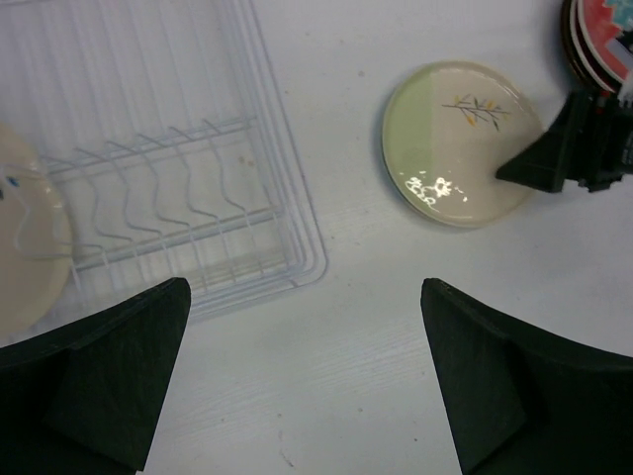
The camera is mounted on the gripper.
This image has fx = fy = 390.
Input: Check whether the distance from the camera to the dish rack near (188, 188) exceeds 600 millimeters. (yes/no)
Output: no
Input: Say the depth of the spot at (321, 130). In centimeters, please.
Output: 46.2 centimeters
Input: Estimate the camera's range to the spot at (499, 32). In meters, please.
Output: 0.509 meters
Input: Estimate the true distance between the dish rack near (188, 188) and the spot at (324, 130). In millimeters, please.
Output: 173 millimeters
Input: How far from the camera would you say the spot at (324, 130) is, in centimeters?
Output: 46.2 centimeters
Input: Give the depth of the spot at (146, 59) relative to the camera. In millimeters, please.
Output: 436 millimeters
